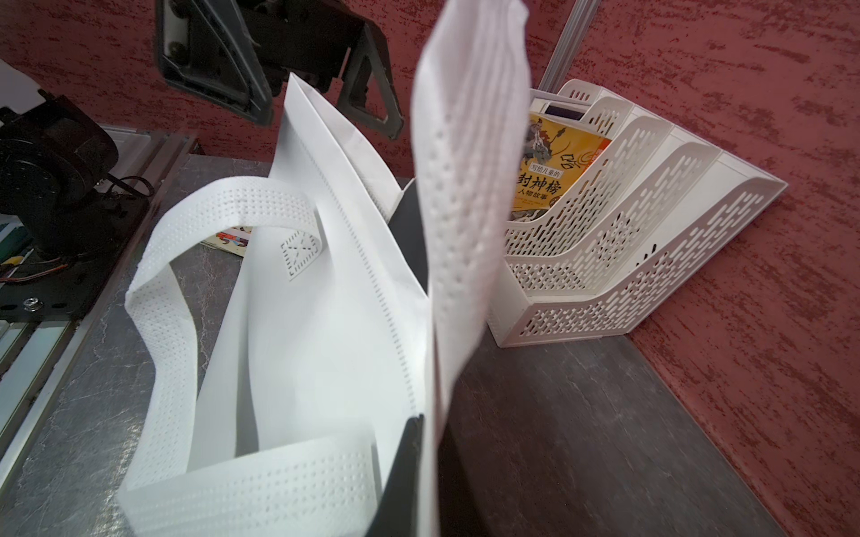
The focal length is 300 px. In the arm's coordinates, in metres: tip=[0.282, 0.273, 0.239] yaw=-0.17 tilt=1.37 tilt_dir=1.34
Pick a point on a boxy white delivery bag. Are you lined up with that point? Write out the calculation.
Boxy white delivery bag: at (341, 353)
Where the gripper would land if lowered vertically: (426, 434)
Error right in the picture ~ -0.032 m
Error up in the picture ~ 0.035 m
Picture right, in the arm's axes = (cos(yaw), sin(yaw)) = (cos(-0.17), sin(-0.17)) = (0.986, -0.169)
Picture up, in the arm's axes = (-sin(yaw), cos(yaw)) = (0.169, 0.986)
Move = error right * picture right + error up * picture up = -0.032 * (0.986, -0.169) + 0.035 * (0.169, 0.986) = (-0.026, 0.040) m
New position = tip + move = (0.282, 0.273) + (-0.026, 0.040) = (0.256, 0.313) m
Length of the move = sqrt((-0.026)**2 + 0.040**2) = 0.048 m
Lined up (within 0.02 m)? 0.048 >= 0.02, so no
